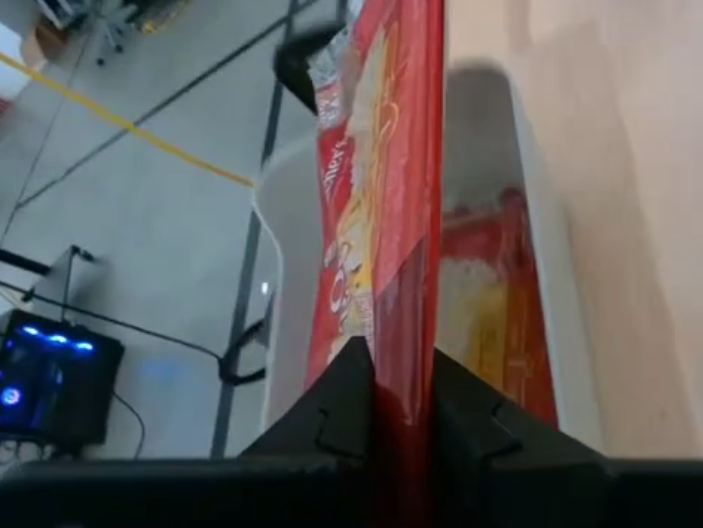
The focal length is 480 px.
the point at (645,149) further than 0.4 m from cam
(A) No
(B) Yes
(A)
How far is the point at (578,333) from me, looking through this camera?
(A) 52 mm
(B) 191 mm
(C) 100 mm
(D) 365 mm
(B)
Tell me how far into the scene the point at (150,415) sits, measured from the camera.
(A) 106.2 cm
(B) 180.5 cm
(B)
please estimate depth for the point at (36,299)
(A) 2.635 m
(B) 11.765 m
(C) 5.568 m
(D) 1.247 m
(A)
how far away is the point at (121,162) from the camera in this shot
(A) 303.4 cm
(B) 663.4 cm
(A)
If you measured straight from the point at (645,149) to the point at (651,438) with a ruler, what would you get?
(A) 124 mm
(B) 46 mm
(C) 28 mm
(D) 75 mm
(A)
